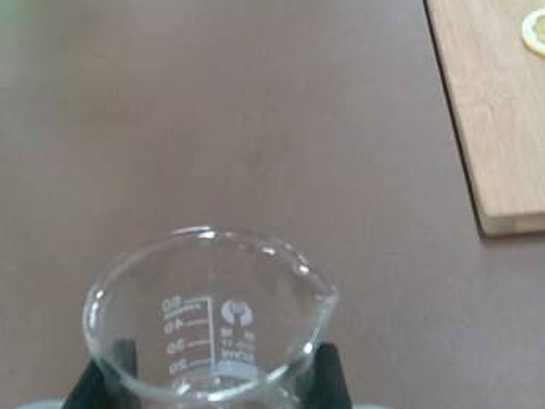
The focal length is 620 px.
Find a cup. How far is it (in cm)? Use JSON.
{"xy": [203, 324], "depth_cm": 17.3}
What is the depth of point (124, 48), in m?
0.558
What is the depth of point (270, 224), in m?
0.365
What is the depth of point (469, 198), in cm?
34.5
